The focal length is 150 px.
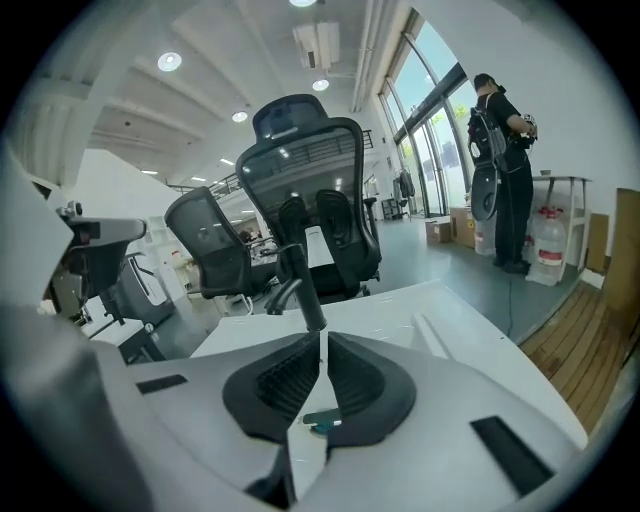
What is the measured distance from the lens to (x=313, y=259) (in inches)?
22.85

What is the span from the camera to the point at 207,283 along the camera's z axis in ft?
2.720

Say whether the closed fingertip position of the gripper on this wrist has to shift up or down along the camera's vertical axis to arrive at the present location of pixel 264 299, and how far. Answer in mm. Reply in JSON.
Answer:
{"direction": "down", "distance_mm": 386}

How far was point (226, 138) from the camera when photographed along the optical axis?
4199 millimetres

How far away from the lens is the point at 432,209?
3.295 m

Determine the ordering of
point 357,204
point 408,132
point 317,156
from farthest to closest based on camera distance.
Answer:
point 408,132
point 357,204
point 317,156

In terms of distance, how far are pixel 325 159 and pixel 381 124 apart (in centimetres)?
531.4

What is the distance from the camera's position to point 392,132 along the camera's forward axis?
3.714 meters

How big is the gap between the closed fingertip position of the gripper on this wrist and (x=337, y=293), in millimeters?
533

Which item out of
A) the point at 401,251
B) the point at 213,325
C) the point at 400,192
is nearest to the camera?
the point at 213,325

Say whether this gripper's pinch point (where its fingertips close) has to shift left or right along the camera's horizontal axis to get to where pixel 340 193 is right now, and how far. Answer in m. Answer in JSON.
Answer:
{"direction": "right", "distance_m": 0.078}

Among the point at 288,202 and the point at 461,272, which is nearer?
the point at 288,202

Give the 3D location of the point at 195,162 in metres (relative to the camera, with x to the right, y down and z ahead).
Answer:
(-4.788, -3.596, 4.126)

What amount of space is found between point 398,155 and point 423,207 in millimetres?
1948

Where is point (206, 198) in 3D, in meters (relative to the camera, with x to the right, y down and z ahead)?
(-0.515, -0.264, 0.550)

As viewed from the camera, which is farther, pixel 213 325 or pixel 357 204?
pixel 213 325

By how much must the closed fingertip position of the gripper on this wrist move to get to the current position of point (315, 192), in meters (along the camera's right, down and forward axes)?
(-0.021, -0.314, 0.468)

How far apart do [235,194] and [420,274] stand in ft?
21.539

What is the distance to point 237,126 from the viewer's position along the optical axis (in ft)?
13.423

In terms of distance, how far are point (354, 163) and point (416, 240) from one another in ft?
7.253

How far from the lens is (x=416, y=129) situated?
2707mm

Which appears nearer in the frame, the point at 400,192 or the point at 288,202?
the point at 288,202

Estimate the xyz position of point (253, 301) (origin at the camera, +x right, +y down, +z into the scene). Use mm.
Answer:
(-732, 465, 1489)

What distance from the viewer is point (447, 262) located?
1.308 m

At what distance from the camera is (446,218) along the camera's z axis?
1795 millimetres

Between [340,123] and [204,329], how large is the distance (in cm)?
185.0

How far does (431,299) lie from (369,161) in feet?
19.901
